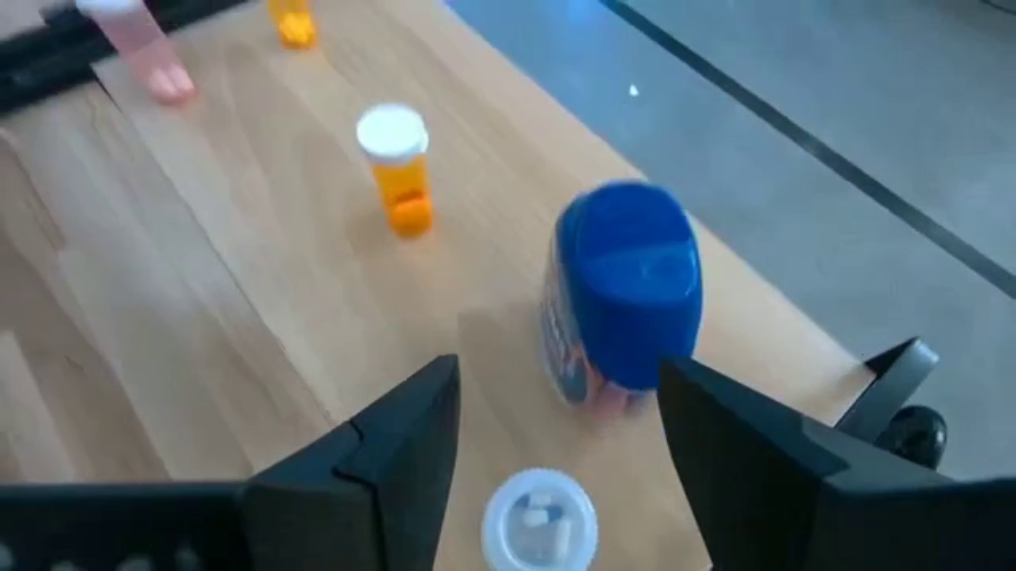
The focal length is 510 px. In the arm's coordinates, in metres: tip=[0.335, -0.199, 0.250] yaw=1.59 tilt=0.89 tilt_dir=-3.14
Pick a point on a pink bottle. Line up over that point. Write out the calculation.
Pink bottle: at (153, 64)
Spot straight below the gripper: (539, 471)
Gap right in the image ≈ -0.200 m
Gap up in the image ≈ 0.194 m
Image right, in the arm's axes = (cos(yaw), sin(yaw)) = (cos(1.59), sin(1.59)) = (-0.019, 1.000)
Image up, in the arm's axes = (-sin(yaw), cos(yaw)) = (-1.000, -0.019)
Move = gap right × image right + gap up × image up = -0.200 × (-0.019, 1.000) + 0.194 × (-1.000, -0.019) = (-0.190, -0.204) m
Goal = tip + move = (0.335, -0.199) + (-0.190, -0.204) = (0.145, -0.403) m
Length of the move = √((-0.190)² + (-0.204)²) = 0.279 m
Lined up already (within 0.02 m)? 0.279 ≥ 0.02, so no
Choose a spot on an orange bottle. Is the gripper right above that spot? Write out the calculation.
Orange bottle: at (392, 137)
Spot straight below the gripper: (539, 471)
Gap right in the image ≈ -0.059 m
Gap up in the image ≈ 0.111 m
Image right, in the arm's axes = (cos(yaw), sin(yaw)) = (cos(1.59), sin(1.59)) = (-0.019, 1.000)
Image up, in the arm's axes = (-sin(yaw), cos(yaw)) = (-1.000, -0.019)
Move = gap right × image right + gap up × image up = -0.059 × (-0.019, 1.000) + 0.111 × (-1.000, -0.019) = (-0.110, -0.061) m
Goal = tip + move = (0.335, -0.199) + (-0.110, -0.061) = (0.225, -0.260) m
Length of the move = √((-0.110)² + (-0.061)²) = 0.126 m
Lined up (within 0.02 m)? 0.126 ≥ 0.02, so no
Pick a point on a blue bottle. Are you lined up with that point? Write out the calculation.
Blue bottle: at (623, 286)
Spot straight below the gripper: (539, 471)
Gap right in the image ≈ 0.019 m
Gap up in the image ≈ 0.033 m
Image right, in the arm's axes = (cos(yaw), sin(yaw)) = (cos(1.59), sin(1.59)) = (-0.019, 1.000)
Image up, in the arm's axes = (-sin(yaw), cos(yaw)) = (-1.000, -0.019)
Move = gap right × image right + gap up × image up = 0.019 × (-0.019, 1.000) + 0.033 × (-1.000, -0.019) = (-0.033, 0.018) m
Goal = tip + move = (0.335, -0.199) + (-0.033, 0.018) = (0.302, -0.181) m
Length of the move = √((-0.033)² + 0.018²) = 0.038 m
Lined up (within 0.02 m)? 0.038 ≥ 0.02, so no
